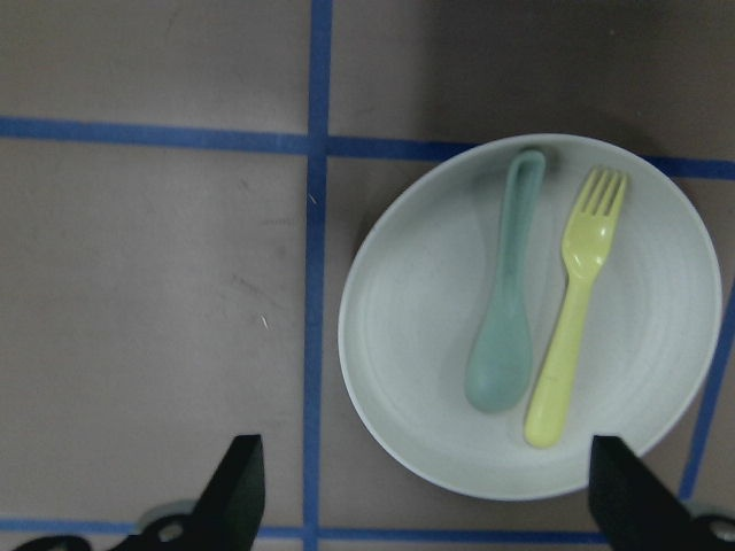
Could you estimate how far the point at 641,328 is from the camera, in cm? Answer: Approx. 31.1 centimetres
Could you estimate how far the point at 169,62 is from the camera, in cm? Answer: Approx. 26.1 centimetres
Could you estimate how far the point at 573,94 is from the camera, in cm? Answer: Approx. 27.0 centimetres
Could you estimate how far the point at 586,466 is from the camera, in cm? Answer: Approx. 32.4 centimetres
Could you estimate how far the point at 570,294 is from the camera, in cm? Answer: Approx. 29.0 centimetres
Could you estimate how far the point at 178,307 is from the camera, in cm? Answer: Approx. 30.2 centimetres
